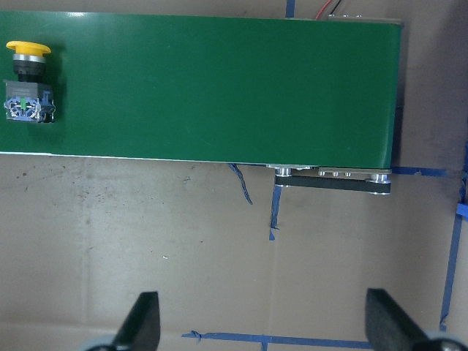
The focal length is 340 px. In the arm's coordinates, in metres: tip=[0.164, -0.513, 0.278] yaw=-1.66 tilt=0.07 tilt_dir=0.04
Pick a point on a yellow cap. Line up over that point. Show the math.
Yellow cap: pixel (25, 47)
Spot straight below the gripper: (247, 211)
Error right in the picture ≈ -0.223 m
Error up in the picture ≈ 0.186 m
Picture right, in the arm's axes = (cos(yaw), sin(yaw)) = (cos(-1.66), sin(-1.66)) = (-0.089, -0.996)
Picture up, in the arm's axes = (-sin(yaw), cos(yaw)) = (0.996, -0.089)
Move = error right × picture right + error up × picture up = -0.223 × (-0.089, -0.996) + 0.186 × (0.996, -0.089) = (0.205, 0.206) m
Goal = tip + move = (0.164, -0.513) + (0.205, 0.206) = (0.369, -0.307) m
Distance to move = √(0.205² + 0.206²) = 0.291 m
Lined up already (within 0.02 m)? 0.291 ≥ 0.02, so no
